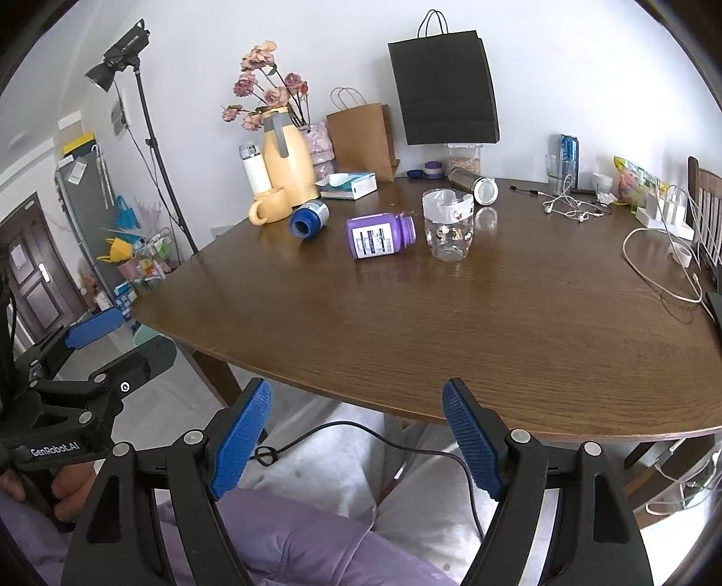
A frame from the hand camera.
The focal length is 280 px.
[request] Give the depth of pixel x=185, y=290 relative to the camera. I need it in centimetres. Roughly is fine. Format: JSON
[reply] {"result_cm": 50}
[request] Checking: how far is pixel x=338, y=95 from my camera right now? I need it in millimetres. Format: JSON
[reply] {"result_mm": 737}
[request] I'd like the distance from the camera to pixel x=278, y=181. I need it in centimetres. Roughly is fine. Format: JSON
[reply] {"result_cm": 72}
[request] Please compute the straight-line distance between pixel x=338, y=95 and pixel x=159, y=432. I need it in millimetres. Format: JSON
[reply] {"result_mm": 1710}
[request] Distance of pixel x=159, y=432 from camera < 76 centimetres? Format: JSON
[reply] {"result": false}
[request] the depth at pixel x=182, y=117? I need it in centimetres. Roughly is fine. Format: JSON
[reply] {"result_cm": 101}
